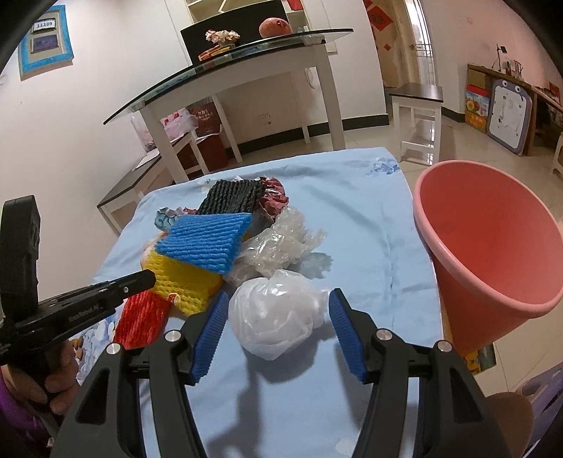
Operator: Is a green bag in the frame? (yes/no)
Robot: No
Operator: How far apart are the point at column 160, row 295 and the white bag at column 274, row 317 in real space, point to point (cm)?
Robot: 13.6cm
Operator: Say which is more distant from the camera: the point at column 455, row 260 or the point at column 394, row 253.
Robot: The point at column 394, row 253
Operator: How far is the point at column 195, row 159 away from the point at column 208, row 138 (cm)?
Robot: 20.1cm
